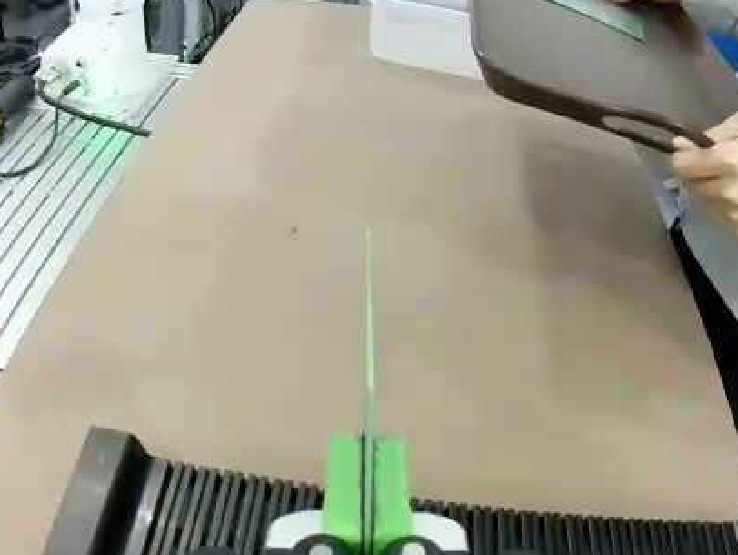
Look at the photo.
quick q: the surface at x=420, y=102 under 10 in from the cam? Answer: No
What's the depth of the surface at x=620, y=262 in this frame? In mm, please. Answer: Close to 629 mm.
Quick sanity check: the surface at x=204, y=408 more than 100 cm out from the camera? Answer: No
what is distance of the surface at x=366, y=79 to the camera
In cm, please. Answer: Maybe 85.0 cm.
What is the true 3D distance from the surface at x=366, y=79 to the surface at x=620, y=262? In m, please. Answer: My estimate is 0.424 m.
